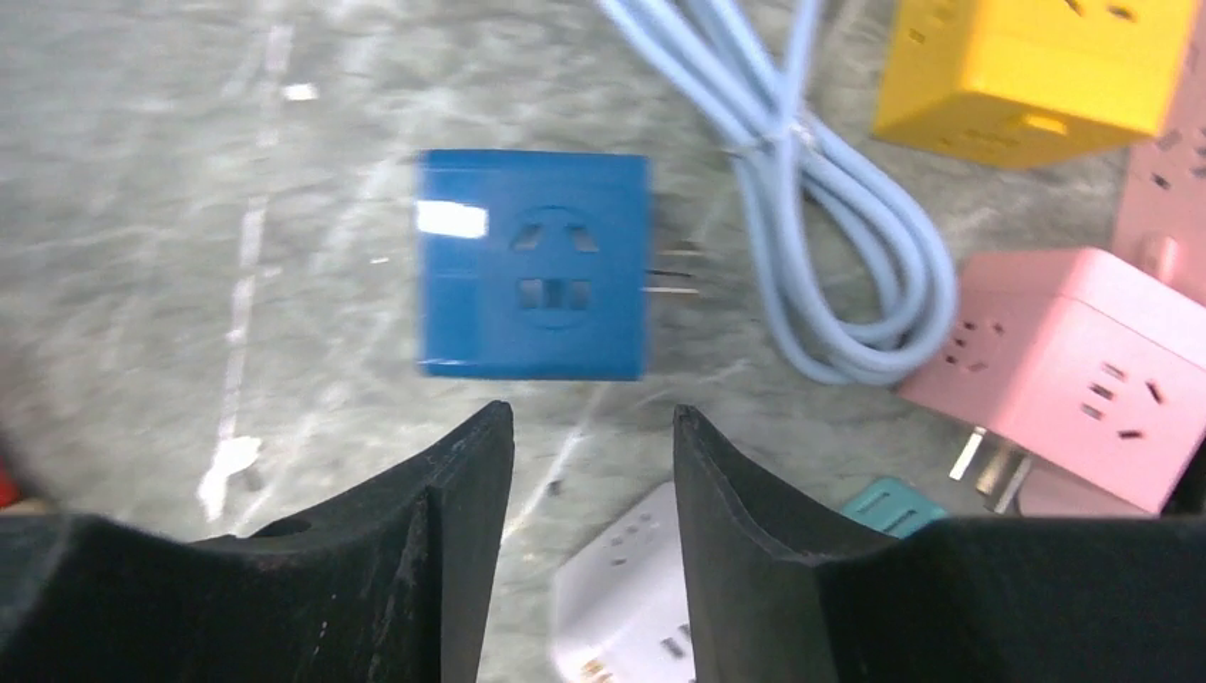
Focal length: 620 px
Question: Toward the plug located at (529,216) in the image: is the white power strip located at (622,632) moved up or down?
Answer: up

Question: Hey, can you tell me if the plug is narrower than 3 cm?
Answer: no

